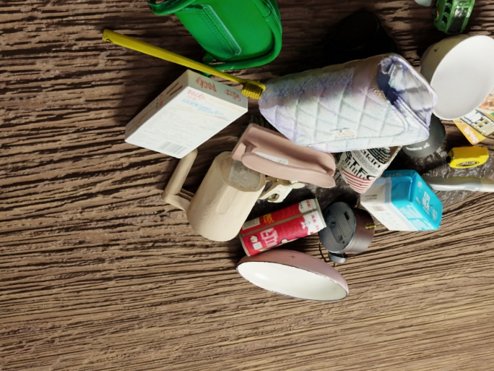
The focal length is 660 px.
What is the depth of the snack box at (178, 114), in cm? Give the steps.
Edges: (125, 141), (247, 98)
Physical size parallel to the image plane ≈ 15.9 cm
Apparent size = √((247 - 125)² + (141 - 98)²) = 129 px
Depth = focal length · physical size / apparent size = 660 · 15.9 / 129 = 81.3 cm
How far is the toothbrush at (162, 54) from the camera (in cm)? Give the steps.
Edges: (102, 36), (262, 93)
Physical size parallel to the image plane ≈ 18.9 cm
Apparent size = √((262 - 102)² + (93 - 36)²) = 170 px
Depth = focal length · physical size / apparent size = 660 · 18.9 / 170 = 73.4 cm
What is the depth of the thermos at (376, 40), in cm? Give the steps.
Edges: (344, 17), (433, 151)
Physical size parallel to the image plane ≈ 21.3 cm
Apparent size = √((433 - 344)² + (151 - 17)²) = 161 px
Depth = focal length · physical size / apparent size = 660 · 21.3 / 161 = 87.3 cm
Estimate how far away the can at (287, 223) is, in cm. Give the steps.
Edges: (241, 241), (321, 212)
Physical size parallel to the image plane ≈ 13.6 cm
Apparent size = √((321 - 241)² + (241 - 212)²) = 85 px
Depth = focal length · physical size / apparent size = 660 · 13.6 / 85 = 105.6 cm
